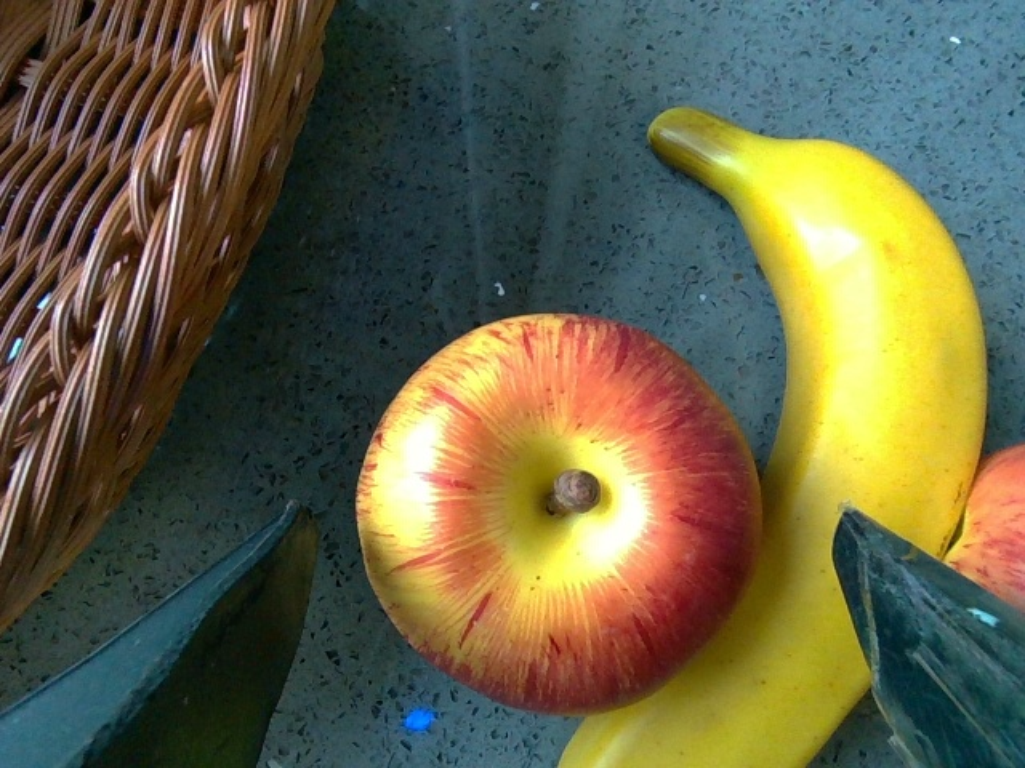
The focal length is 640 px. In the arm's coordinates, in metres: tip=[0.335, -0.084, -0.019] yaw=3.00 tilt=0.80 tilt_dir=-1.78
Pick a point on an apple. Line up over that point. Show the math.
Apple: at (558, 509)
Where the gripper would land: (565, 525)
Offset right in the image ≈ -0.001 m
Offset up in the image ≈ 0.002 m
Image right, in the arm's axes = (cos(yaw), sin(yaw)) = (cos(3.00), sin(3.00)) = (-0.990, 0.141)
Image up, in the arm's axes = (-sin(yaw), cos(yaw)) = (-0.141, -0.990)
Move = offset right · image right + offset up · image up = -0.001 · (-0.990, 0.141) + 0.002 · (-0.141, -0.990) = (0.001, -0.002) m
New position = tip + move = (0.335, -0.084) + (0.001, -0.002) = (0.336, -0.086) m
Distance to move = √(0.001² + (-0.002)²) = 0.002 m
Lined up before moving (within 0.02 m)? 0.002 < 0.02, so yes
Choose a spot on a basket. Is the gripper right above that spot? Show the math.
Basket: at (130, 240)
Where the gripper would land: (565, 525)
Offset right in the image ≈ -0.072 m
Offset up in the image ≈ 0.042 m
Image right, in the arm's axes = (cos(yaw), sin(yaw)) = (cos(3.00), sin(3.00)) = (-0.990, 0.141)
Image up, in the arm's axes = (-sin(yaw), cos(yaw)) = (-0.141, -0.990)
Move = offset right · image right + offset up · image up = -0.072 · (-0.990, 0.141) + 0.042 · (-0.141, -0.990) = (0.065, -0.052) m
New position = tip + move = (0.335, -0.084) + (0.065, -0.052) = (0.400, -0.136) m
Distance to move = √(0.065² + (-0.052)²) = 0.083 m
Lined up (within 0.02 m)? 0.083 ≥ 0.02, so no
